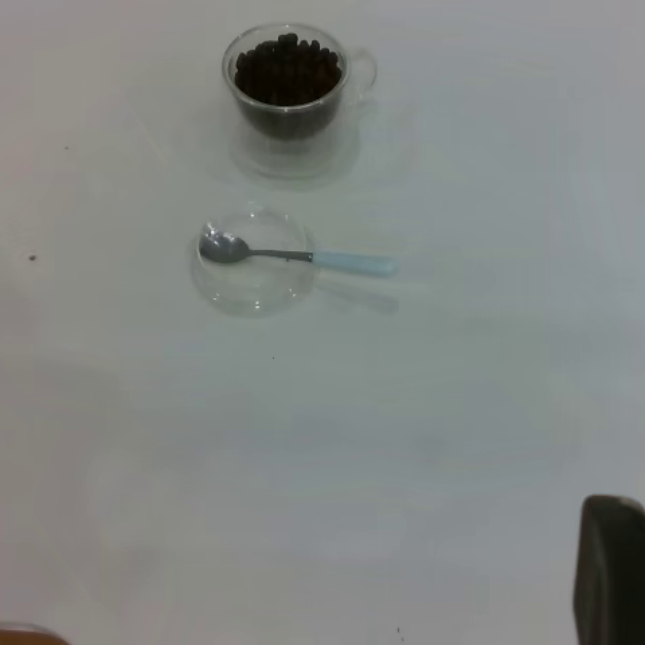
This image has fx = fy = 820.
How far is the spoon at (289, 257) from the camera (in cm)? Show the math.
True size ≈ 13.2 cm
Opposite edges: (199, 240), (388, 276)
Size in pixels = √((388 − 199)² + (276 − 240)²) = 192 px
Distance = focal length × true size / size in pixels = 820 × 13.2 / 192 = 56.4 cm
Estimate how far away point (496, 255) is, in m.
0.571
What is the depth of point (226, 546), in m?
0.459
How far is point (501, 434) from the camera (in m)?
0.500
